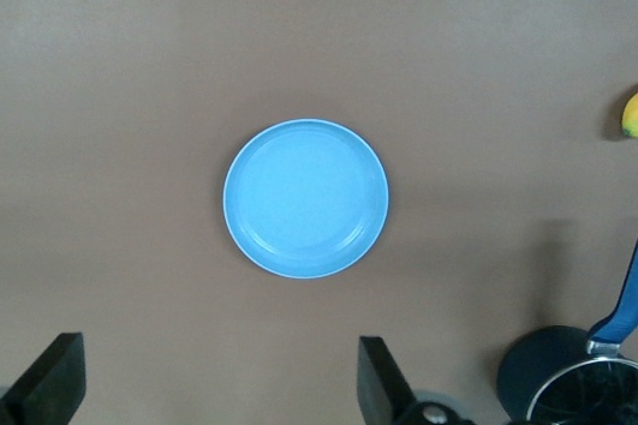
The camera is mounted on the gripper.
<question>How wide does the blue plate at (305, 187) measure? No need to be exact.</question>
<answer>8 inches.</answer>
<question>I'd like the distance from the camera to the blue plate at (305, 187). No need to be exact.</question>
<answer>23 inches.</answer>
